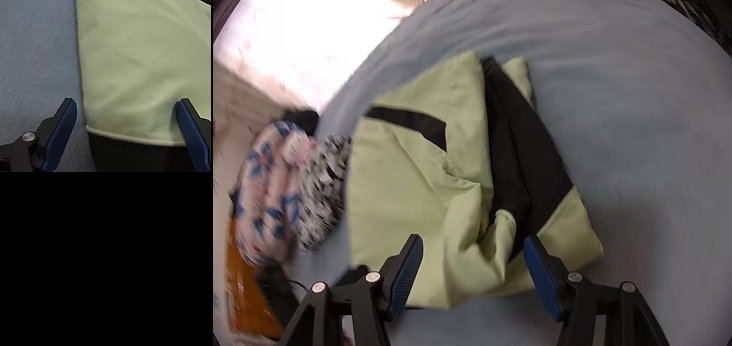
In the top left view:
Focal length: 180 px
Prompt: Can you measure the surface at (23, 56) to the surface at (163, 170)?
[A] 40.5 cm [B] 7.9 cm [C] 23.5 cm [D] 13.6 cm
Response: D

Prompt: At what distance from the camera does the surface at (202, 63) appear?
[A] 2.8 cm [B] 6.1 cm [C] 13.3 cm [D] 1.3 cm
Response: C

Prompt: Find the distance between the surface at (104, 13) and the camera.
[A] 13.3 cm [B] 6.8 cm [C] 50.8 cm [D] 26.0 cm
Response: A

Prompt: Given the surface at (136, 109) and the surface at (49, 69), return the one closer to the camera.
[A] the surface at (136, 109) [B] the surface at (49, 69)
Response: A

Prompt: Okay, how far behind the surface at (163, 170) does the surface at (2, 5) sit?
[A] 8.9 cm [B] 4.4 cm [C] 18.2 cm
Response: B

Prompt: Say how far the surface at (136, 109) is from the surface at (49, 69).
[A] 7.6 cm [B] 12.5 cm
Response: A

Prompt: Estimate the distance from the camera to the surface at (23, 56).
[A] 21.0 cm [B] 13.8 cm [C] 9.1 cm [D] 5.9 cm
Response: B

